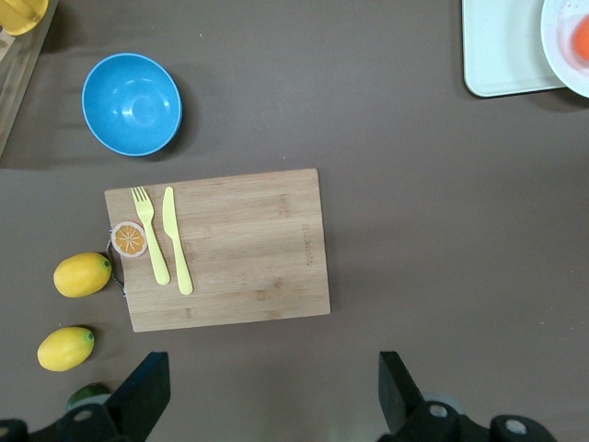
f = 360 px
Would you advise leaving a smaller empty area for the cutting board at (x=252, y=227) than for the orange at (x=127, y=237) on a desk? -> no
If the orange at (x=127, y=237) were used as a stand-in for the size of the cutting board at (x=252, y=227), would that overestimate or underestimate the size of the cutting board at (x=252, y=227)? -> underestimate
To bring the orange at (x=127, y=237) to the middle of the view, should the image content be dragged left or right? -> right
